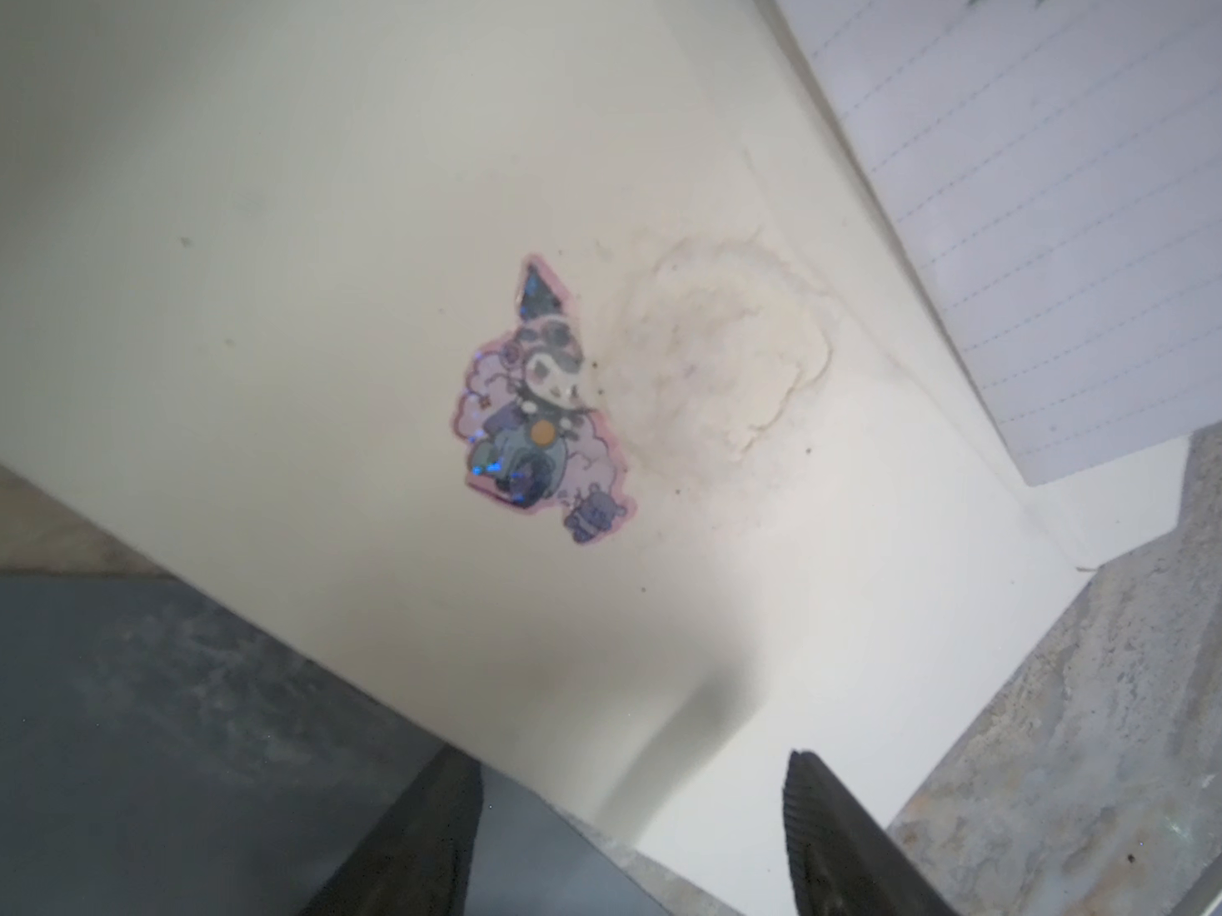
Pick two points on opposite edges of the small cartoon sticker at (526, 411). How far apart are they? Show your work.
Physical size ~ 1.9 cm
Opposite edges: (457, 436), (579, 394)
Size in the image = sqrt((579 - 457)**2 + (436 - 394)**2) = 129 px
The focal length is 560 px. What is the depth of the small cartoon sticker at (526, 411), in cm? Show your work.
Distance = focal length * physical size / size in the image = 560 * 1.9 / 129 = 8.2 cm
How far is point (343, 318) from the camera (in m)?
0.077
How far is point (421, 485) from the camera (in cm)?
8.5
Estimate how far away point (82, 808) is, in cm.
8.0
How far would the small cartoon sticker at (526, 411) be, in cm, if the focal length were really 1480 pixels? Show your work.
Distance = focal length * physical size / size in the image = 1480 * 1.9 / 129 = 21.8 cm
